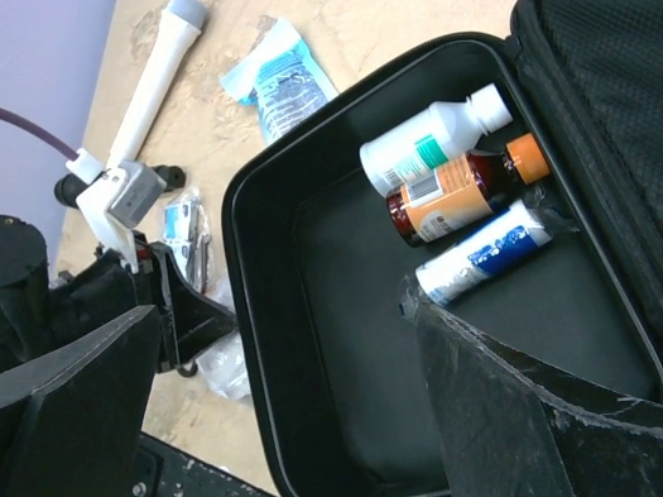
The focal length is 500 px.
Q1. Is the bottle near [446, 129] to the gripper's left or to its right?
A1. Right.

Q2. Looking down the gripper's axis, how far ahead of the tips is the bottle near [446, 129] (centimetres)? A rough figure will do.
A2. 19 centimeters.

